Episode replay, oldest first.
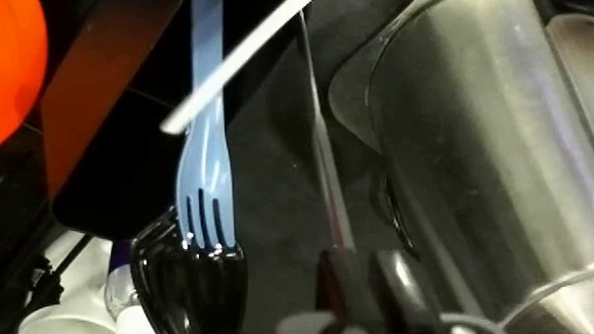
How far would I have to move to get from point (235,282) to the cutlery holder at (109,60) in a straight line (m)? Around 0.115 m
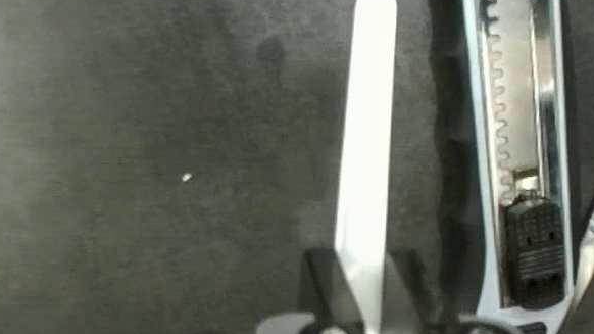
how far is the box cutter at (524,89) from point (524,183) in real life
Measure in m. Around 0.028 m
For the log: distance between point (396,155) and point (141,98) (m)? Around 0.083 m
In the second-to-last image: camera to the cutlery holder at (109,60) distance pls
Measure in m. Around 0.338 m
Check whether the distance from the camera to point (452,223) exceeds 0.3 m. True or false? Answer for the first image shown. True
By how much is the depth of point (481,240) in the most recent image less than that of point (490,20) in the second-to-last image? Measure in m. 0.194 m
